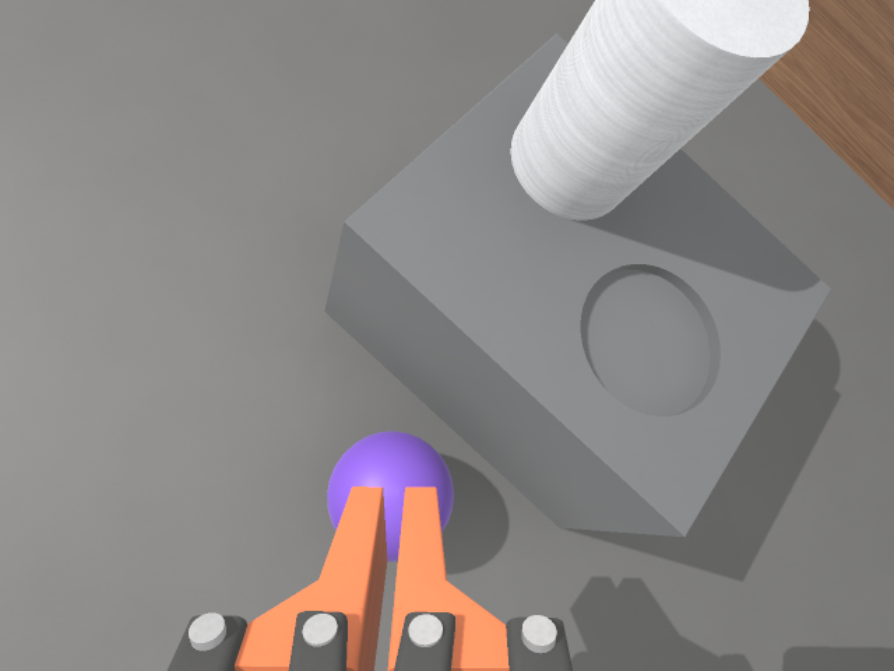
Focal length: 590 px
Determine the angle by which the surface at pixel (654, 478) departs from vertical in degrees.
90

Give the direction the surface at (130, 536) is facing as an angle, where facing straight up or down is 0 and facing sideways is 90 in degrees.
0

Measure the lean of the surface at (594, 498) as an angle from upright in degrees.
0

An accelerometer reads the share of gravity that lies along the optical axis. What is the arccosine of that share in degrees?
22

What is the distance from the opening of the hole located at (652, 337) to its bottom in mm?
4

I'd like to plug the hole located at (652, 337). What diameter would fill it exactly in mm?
44

